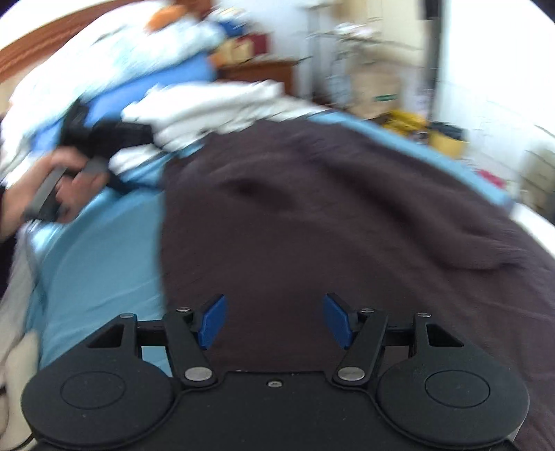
Prompt: Please identify which of the surface at (x=240, y=77) and the light blue bedsheet at (x=103, y=270) is nearest the camera.
Response: From the camera's viewpoint, the closer of the surface at (x=240, y=77) and the light blue bedsheet at (x=103, y=270) is the light blue bedsheet at (x=103, y=270).

Prompt: Which one is more in the foreground, the brown knitted sweater at (x=346, y=222) or the surface at (x=158, y=162)?
Response: Between the surface at (x=158, y=162) and the brown knitted sweater at (x=346, y=222), the nearer to the camera turns out to be the brown knitted sweater at (x=346, y=222).

Prompt: Check if the surface at (x=310, y=191) is closer to camera than the surface at (x=430, y=231). True or false?
Response: False

Prompt: What is the distance between the camera and the surface at (x=332, y=119)?
Response: The picture puts the surface at (x=332, y=119) at a depth of 54.0 cm.

Prompt: What depth does the camera see the surface at (x=67, y=206) at?
Response: The surface at (x=67, y=206) sits 25.1 cm from the camera.

Prompt: 2 cm: is the surface at (x=396, y=378) farther than that from the camera? True or false?
Response: True

